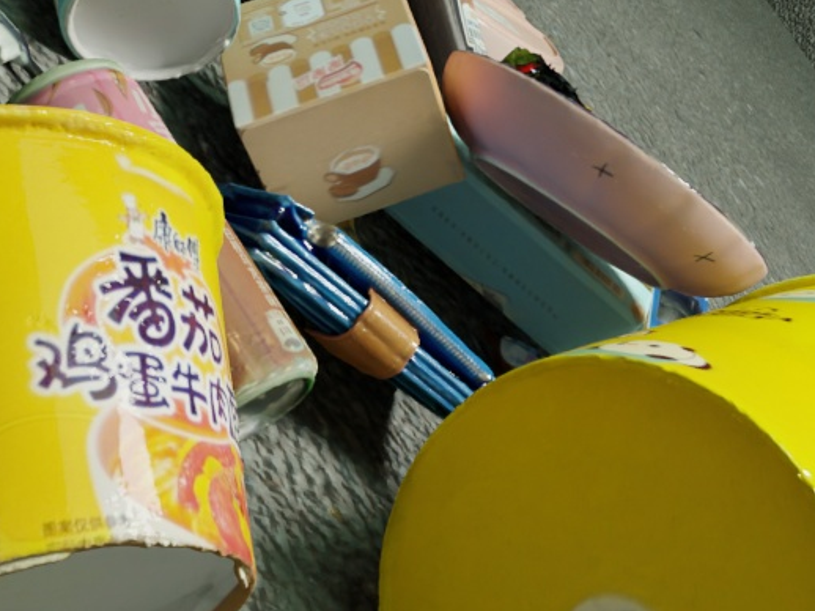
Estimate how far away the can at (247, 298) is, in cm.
53.6
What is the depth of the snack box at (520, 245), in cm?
81.2
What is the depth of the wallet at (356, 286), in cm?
61.7
